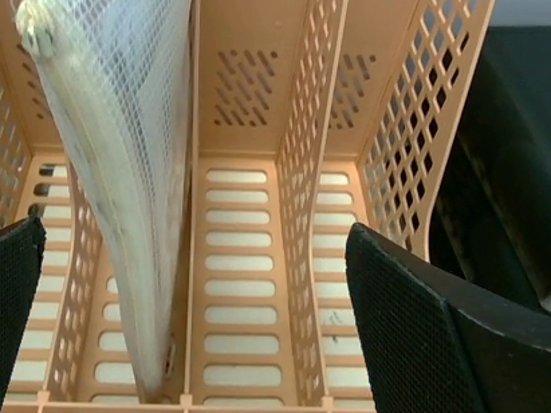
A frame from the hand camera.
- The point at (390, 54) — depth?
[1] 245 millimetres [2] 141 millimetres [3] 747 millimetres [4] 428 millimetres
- 4
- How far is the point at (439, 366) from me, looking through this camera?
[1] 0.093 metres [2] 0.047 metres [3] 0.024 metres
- 1
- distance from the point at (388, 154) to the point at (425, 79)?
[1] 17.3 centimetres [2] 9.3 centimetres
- 2
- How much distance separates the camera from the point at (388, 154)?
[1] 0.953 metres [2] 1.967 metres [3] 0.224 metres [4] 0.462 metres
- 4
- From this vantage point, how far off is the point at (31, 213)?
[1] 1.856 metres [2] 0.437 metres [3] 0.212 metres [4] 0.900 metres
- 2
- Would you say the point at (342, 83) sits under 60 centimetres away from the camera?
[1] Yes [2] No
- 1
